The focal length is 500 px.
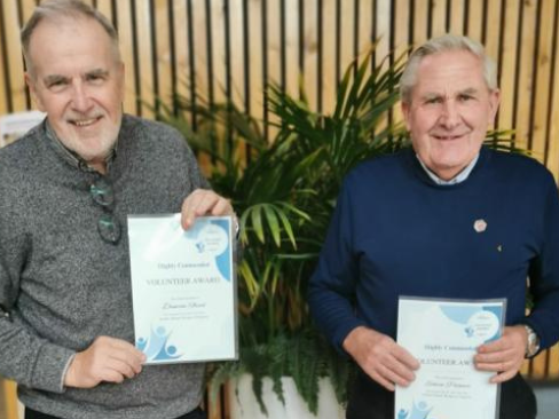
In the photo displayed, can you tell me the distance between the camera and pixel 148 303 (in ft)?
3.34

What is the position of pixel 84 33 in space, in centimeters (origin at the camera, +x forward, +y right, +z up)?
(96, -37, 33)

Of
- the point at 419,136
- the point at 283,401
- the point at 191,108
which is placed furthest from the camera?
the point at 191,108

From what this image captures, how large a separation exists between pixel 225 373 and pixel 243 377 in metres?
0.08

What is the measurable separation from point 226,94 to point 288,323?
1.00 meters

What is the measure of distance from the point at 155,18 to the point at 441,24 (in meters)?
1.25

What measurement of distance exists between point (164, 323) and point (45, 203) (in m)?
0.34

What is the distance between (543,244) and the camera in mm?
1165

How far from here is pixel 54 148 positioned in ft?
3.31

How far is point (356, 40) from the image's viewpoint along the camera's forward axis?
7.45 feet

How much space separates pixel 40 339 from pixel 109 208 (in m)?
0.29

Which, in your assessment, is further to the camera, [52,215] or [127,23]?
[127,23]

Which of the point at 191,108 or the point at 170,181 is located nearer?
the point at 170,181

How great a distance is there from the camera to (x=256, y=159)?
1.80 metres

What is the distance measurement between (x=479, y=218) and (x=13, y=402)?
7.14 feet

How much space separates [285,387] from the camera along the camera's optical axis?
5.65 ft

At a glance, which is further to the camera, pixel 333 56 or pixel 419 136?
pixel 333 56

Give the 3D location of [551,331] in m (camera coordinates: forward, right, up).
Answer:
(1.14, 0.62, -0.28)

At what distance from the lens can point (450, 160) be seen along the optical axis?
1.12 m

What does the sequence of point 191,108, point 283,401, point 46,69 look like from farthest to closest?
point 191,108, point 283,401, point 46,69

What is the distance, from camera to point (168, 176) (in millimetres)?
1112

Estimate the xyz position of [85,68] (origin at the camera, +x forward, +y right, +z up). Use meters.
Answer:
(0.96, -0.37, 0.27)

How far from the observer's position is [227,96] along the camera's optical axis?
213 cm
